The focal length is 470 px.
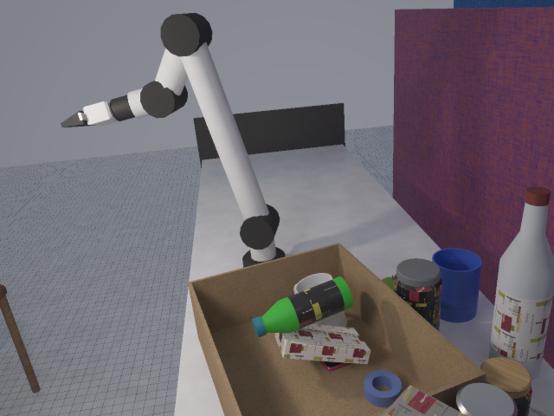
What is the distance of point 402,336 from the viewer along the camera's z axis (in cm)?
74.4

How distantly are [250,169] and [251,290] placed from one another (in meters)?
0.260

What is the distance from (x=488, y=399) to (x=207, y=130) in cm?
156.7

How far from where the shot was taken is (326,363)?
77.0 centimetres

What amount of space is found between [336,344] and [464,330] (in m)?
0.261

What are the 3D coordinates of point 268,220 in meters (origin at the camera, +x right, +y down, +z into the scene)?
(-0.018, 0.027, 1.014)

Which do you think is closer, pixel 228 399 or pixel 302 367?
pixel 228 399

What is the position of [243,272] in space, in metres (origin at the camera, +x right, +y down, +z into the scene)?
(-0.061, 0.118, 0.864)

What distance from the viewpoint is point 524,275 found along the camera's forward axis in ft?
2.102

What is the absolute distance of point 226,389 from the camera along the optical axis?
1.969ft

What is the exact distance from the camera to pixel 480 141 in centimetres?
130.3

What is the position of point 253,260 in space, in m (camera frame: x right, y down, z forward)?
(-0.054, 0.118, 1.063)

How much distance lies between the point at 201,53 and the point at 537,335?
0.748m

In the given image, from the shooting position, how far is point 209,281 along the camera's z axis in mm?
846

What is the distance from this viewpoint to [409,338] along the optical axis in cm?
72.3

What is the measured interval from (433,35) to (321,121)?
1.893ft

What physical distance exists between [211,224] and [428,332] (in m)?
0.802

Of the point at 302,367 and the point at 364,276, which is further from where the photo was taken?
the point at 364,276

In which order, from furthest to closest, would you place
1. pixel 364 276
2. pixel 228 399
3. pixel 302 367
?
1. pixel 364 276
2. pixel 302 367
3. pixel 228 399

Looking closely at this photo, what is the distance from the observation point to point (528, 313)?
0.659 meters

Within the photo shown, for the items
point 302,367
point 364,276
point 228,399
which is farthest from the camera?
point 364,276

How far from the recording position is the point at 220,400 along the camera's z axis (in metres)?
0.721
